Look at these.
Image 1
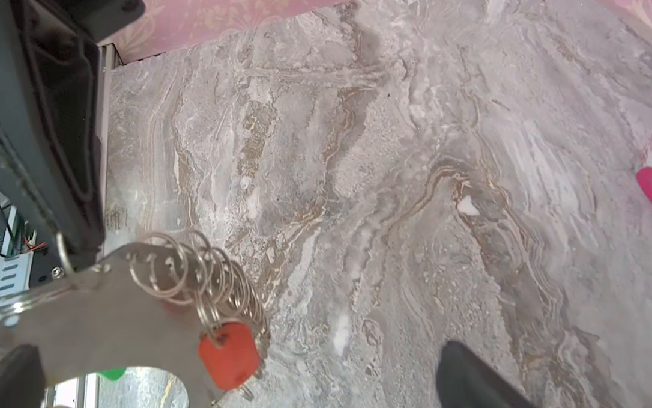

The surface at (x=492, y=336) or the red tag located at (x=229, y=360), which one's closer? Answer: the red tag located at (x=229, y=360)
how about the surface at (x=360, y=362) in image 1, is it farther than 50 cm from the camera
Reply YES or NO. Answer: NO
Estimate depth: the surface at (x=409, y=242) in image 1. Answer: roughly 43.8 cm
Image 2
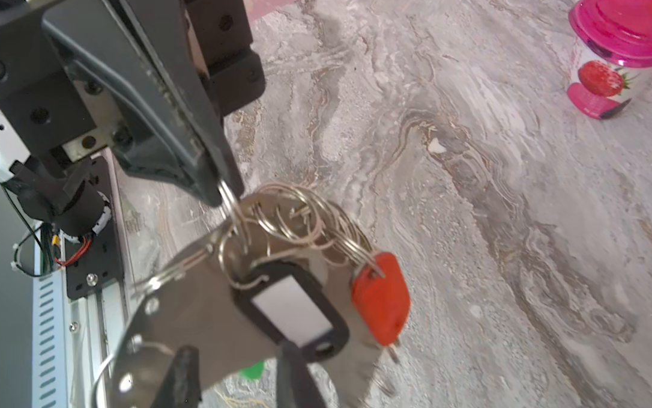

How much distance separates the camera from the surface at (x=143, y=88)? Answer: roughly 9.6 cm
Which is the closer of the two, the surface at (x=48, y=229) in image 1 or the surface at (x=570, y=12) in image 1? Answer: the surface at (x=48, y=229) in image 1
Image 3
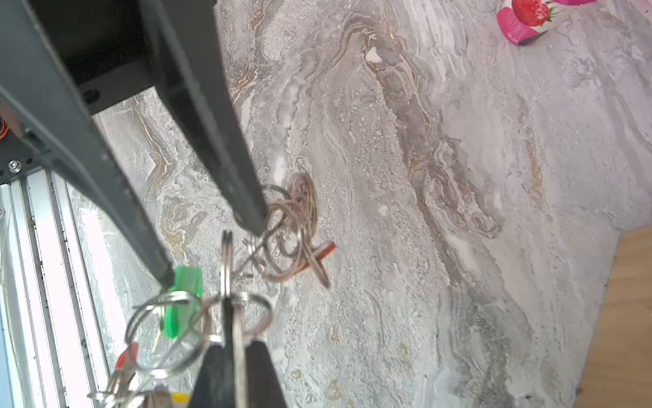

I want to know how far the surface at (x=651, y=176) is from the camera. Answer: roughly 49.8 cm
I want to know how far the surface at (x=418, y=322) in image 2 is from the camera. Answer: roughly 42.3 cm
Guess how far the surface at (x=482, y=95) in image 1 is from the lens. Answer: roughly 53.6 cm
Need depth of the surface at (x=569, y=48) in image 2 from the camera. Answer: roughly 57.0 cm
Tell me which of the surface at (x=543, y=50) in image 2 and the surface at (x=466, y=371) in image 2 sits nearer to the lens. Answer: the surface at (x=466, y=371) in image 2
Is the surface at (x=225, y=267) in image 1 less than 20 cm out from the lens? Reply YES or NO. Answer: YES
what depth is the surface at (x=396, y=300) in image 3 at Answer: roughly 43.0 cm
